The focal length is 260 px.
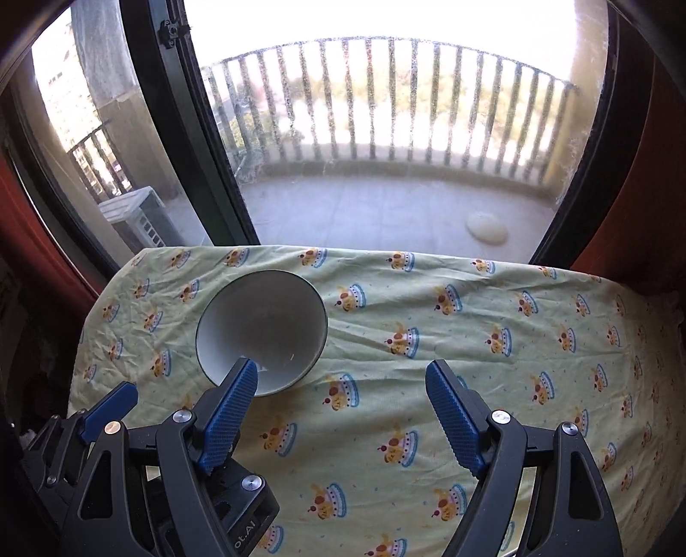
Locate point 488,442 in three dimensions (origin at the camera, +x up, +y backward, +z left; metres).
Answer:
(-0.048, -0.065, -0.047)

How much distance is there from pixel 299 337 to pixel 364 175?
18.11 inches

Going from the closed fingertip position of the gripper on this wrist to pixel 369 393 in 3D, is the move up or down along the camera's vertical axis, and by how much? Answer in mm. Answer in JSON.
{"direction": "down", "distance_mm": 65}

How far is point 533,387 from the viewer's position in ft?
0.76

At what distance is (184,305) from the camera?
0.33 meters

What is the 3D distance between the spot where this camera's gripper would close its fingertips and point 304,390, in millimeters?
151

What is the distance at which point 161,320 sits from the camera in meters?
0.32

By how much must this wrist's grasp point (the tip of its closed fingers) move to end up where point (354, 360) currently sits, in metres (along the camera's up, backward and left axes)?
(-0.034, -0.147, -0.013)

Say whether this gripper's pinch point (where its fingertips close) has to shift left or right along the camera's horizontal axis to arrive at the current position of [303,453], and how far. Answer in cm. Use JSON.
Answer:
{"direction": "left", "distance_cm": 3.8}

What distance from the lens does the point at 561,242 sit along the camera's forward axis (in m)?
0.43

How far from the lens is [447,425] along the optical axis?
3.39 inches

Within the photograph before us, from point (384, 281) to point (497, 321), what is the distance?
0.501 ft

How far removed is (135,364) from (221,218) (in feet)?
1.16

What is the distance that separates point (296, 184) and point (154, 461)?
63.6 centimetres

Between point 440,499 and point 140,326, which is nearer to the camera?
point 440,499

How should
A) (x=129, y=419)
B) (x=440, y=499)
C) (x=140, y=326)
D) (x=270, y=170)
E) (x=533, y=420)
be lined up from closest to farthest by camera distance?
(x=440, y=499), (x=533, y=420), (x=129, y=419), (x=140, y=326), (x=270, y=170)

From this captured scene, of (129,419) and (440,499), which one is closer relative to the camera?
(440,499)

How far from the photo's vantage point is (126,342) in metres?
0.30

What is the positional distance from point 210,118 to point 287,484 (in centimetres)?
58.2

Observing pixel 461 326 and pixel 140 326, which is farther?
pixel 140 326

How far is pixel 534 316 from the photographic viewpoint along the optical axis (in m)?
0.28

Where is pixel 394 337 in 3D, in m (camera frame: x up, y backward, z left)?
(-0.049, -0.286, -0.060)

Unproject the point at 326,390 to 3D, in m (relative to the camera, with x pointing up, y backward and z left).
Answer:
(-0.100, -0.259, 0.015)

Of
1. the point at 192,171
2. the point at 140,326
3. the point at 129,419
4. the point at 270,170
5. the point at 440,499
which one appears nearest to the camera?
the point at 440,499

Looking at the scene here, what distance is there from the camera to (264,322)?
26.9 centimetres

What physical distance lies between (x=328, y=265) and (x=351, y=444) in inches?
8.72

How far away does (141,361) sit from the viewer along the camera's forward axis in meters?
0.29
